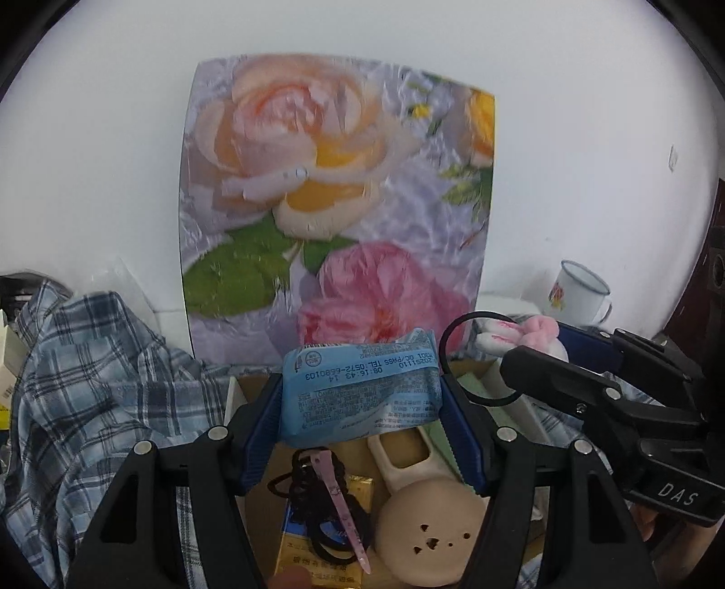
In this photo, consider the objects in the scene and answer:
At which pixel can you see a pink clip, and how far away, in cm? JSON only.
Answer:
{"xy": [338, 503], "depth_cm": 13.4}

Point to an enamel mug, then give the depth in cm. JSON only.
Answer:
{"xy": [578, 292], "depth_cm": 34.2}

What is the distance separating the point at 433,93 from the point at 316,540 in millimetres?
362

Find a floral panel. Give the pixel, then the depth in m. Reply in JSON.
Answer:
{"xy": [335, 204], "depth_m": 0.224}

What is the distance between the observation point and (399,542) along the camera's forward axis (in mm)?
124

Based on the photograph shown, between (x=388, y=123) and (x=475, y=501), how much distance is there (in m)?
0.309

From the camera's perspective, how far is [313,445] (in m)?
0.096

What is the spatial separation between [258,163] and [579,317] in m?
0.485

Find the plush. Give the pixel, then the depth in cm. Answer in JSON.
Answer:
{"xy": [539, 329], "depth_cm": 11.0}

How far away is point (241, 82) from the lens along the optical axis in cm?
16.5

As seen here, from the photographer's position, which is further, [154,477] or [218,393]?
[218,393]

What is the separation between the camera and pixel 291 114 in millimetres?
187

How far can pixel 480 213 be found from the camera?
0.255 m

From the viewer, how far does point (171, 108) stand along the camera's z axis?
0.176 m

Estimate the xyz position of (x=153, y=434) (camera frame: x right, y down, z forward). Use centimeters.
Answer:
(-16.9, 10.4, 16.0)

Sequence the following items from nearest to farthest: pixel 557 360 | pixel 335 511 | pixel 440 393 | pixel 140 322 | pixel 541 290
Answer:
pixel 557 360, pixel 440 393, pixel 335 511, pixel 140 322, pixel 541 290

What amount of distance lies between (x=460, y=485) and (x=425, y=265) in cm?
19.5

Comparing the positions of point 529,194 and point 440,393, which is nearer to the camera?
point 440,393

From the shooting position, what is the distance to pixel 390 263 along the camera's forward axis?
0.828ft

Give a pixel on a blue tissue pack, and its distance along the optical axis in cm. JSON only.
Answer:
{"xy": [360, 392], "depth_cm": 9.8}

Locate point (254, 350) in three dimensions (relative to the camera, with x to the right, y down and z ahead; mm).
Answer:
(-104, 43, 251)

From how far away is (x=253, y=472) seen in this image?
0.229ft

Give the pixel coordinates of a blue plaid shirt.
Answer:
[91, 385]
